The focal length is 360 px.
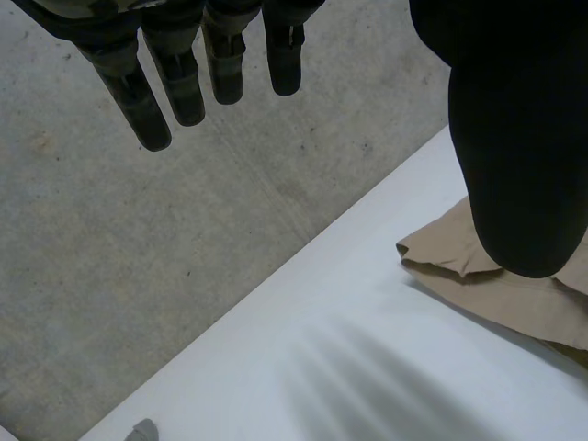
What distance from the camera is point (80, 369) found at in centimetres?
59.3

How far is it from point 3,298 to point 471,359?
65.1 centimetres

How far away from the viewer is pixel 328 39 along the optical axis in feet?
2.265

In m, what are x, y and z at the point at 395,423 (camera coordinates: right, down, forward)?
(0.067, 0.134, 0.240)

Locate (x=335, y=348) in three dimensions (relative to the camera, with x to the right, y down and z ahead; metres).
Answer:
(0.040, 0.122, 0.350)

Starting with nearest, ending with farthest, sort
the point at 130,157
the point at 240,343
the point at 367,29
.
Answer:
1. the point at 240,343
2. the point at 130,157
3. the point at 367,29

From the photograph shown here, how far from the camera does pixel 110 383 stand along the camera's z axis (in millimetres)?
608

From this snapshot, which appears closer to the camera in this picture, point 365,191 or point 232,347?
point 232,347

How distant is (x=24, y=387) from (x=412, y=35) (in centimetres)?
95.6

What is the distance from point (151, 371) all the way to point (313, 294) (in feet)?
1.153

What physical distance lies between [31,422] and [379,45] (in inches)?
36.05

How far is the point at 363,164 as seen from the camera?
0.730m

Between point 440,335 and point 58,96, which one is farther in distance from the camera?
point 58,96

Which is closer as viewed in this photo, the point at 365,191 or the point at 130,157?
the point at 130,157

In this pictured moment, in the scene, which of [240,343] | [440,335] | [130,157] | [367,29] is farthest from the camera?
[367,29]

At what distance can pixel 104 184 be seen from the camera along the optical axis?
0.587 meters

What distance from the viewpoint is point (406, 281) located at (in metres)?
0.371

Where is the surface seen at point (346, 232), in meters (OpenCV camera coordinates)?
(0.087, 0.016, 0.608)

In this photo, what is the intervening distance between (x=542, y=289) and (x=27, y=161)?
2.220 ft

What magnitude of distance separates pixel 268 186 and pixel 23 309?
0.445m

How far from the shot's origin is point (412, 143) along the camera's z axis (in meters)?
0.761

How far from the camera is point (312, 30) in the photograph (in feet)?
2.230

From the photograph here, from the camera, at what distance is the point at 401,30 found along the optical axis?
73.7cm
